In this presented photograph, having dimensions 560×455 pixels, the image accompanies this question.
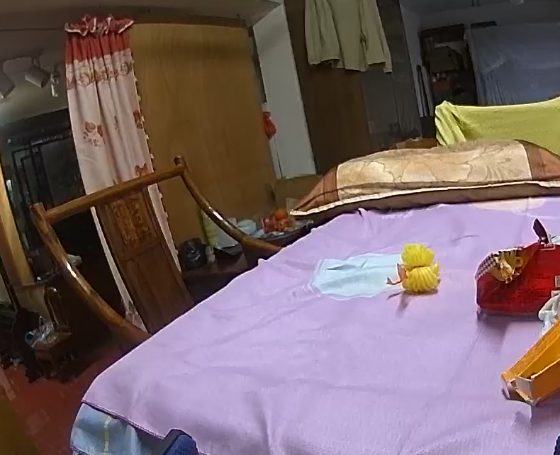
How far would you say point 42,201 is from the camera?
12.165 feet

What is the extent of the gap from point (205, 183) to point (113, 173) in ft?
2.179

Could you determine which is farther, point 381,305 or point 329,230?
point 329,230

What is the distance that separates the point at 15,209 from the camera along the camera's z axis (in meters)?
3.514

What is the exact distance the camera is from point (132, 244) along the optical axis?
1.158m

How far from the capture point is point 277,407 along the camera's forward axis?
30.0 cm

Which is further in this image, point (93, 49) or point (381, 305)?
point (93, 49)

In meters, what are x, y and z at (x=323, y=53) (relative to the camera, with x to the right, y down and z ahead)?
(0.217, -1.072, 2.531)

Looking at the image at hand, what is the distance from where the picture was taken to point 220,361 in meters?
0.400

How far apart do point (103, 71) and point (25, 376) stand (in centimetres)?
254.6

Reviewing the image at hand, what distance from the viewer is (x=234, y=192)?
266.6cm

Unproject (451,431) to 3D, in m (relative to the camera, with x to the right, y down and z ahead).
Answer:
(0.101, 0.122, 0.227)

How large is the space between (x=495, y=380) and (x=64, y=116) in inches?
171.57

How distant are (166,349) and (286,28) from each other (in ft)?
8.813

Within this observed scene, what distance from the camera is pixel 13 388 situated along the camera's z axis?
9.406 ft

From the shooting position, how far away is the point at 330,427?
0.263 m

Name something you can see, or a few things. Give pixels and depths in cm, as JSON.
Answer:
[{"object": "table", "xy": [305, 395], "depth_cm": 31.0}]

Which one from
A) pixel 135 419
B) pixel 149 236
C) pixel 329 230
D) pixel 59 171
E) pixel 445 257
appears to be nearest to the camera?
pixel 135 419
